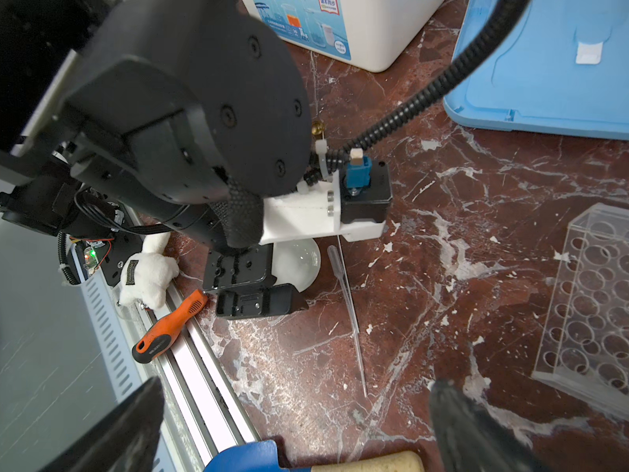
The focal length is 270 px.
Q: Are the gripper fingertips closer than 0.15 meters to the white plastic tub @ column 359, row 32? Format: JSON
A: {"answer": false}
